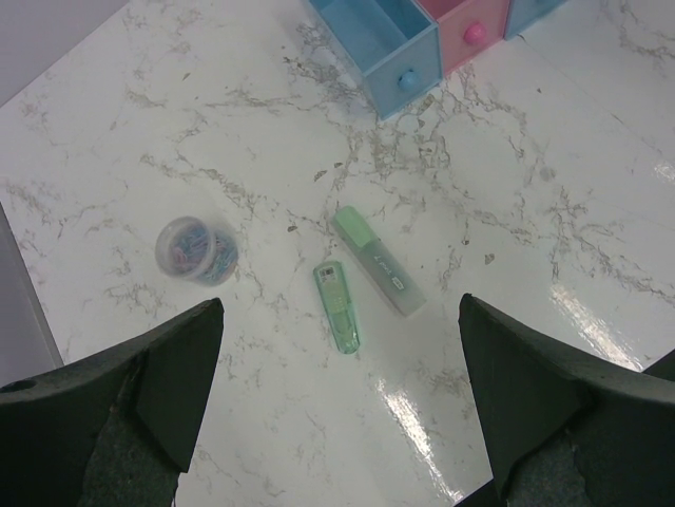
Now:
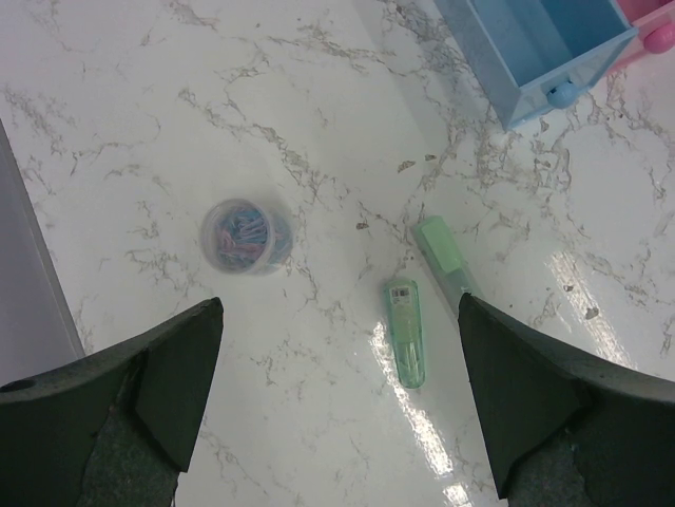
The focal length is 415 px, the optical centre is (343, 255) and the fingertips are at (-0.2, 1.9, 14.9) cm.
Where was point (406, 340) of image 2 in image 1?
[337, 311]
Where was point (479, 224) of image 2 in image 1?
[384, 207]
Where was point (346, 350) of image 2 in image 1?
[292, 334]
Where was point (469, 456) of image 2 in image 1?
[411, 407]
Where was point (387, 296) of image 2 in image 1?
[316, 277]
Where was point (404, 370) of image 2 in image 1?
[340, 338]
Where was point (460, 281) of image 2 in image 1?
[373, 253]
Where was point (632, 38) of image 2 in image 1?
[437, 29]
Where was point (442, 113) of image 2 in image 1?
[342, 130]
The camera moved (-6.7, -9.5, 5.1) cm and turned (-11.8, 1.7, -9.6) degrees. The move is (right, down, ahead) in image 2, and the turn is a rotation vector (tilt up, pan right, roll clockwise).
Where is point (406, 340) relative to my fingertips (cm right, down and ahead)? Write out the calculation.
In image 1: (337, 311)
Lens distortion: small
Corrected for the turn = (337, 311) rotated by (11.8, -1.7, 9.6) degrees = (323, 223)
Disparity in y = 223 - 340 = -117 px
Pixels from centre = 223 - 255 = -32 px
Depth = (focal length * move down - pixels from centre * move ahead) / disparity = (415 * (-9.5) - (-32) * 5.1) / (-117) = (-3942.5 - (-163.2)) / (-117) = -3779.3 / (-117) = 32.3 cm
Right of the camera = (x - centre x) * depth / focal length = (406 - 343) * 32.3 / 415 = 4.9 cm
Down from the camera = (y - centre y) * depth / focal length = (340 - 255) * 32.3 / 415 = 6.6 cm
Offset = (right, down, depth) - fingertips = (4.9, 6.6, 32.3) - (-0.2, 1.9, 14.9) = (5.1, 4.7, 17.4) cm
Between the fingers? no
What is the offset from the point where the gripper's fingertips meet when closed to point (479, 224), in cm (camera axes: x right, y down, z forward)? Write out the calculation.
In image 1: (384, 207)
Lens distortion: small
Corrected for the turn = (384, 207) rotated by (11.8, -1.7, 9.6) degrees = (388, 125)
Disparity in y = 125 - 224 = -99 px
Pixels from centre = 125 - 255 = -130 px
Depth = (focal length * move down - pixels from centre * move ahead) / disparity = (415 * (-9.5) - (-130) * 5.1) / (-99) = (-3942.5 - (-663)) / (-99) = -3279.5 / (-99) = 33.1 cm
Right of the camera = (x - centre x) * depth / focal length = (479 - 343) * 33.1 / 415 = 10.8 cm
Down from the camera = (y - centre y) * depth / focal length = (224 - 255) * 33.1 / 415 = -2.5 cm
Offset = (right, down, depth) - fingertips = (10.8, -2.5, 33.1) - (-0.2, 1.9, 14.9) = (11.0, -4.4, 18.2) cm
Between the fingers? no
